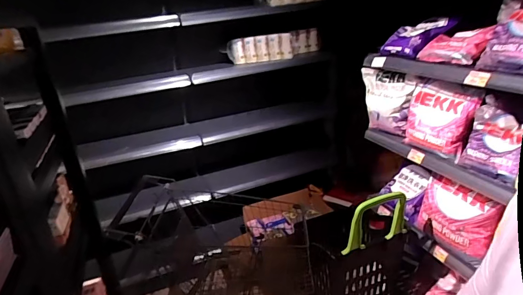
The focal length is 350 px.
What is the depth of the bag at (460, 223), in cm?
138.1
